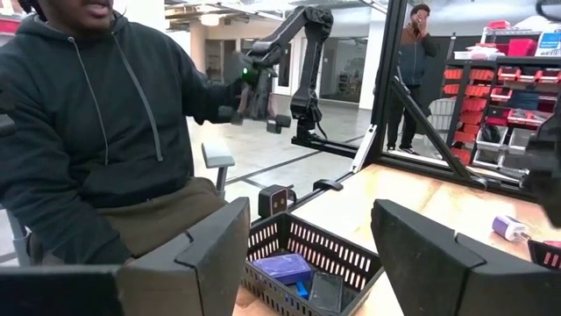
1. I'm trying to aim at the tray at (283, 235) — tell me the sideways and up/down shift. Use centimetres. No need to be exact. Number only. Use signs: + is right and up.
(-1, -18)
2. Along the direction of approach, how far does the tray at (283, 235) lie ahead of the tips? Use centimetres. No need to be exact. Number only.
23
